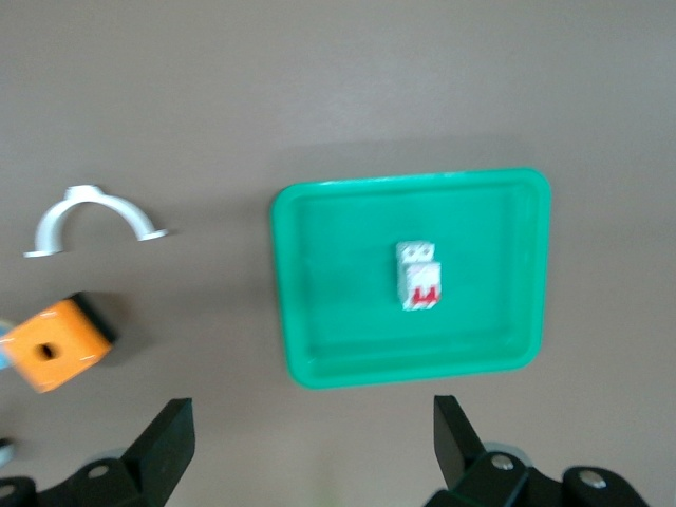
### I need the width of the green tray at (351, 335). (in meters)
around 0.334 meters

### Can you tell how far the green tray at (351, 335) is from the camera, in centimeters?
around 54.6 centimeters

